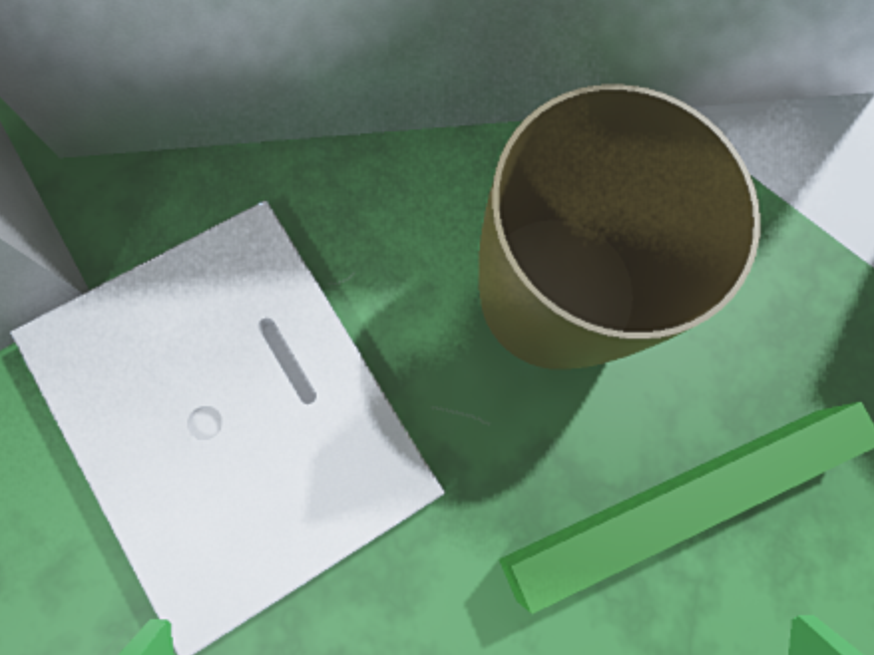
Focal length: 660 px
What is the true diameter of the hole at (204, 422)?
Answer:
Roughly 0.8cm.
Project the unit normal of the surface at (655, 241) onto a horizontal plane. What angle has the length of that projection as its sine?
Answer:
Roughly 83°.
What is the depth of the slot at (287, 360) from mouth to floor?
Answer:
Roughly 0.7cm.
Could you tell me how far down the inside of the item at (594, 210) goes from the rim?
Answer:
Roughly 5.4cm.
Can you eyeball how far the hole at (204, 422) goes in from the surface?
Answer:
Roughly 0.3cm.
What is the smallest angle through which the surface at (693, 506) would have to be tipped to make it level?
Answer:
Roughly 0°.
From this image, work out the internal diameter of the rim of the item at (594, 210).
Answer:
Roughly 5.0cm.
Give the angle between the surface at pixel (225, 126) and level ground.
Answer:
Roughly 90°.
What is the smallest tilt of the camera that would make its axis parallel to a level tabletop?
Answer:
Roughly 75°.
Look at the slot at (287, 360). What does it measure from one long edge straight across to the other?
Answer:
Roughly 0.4cm.
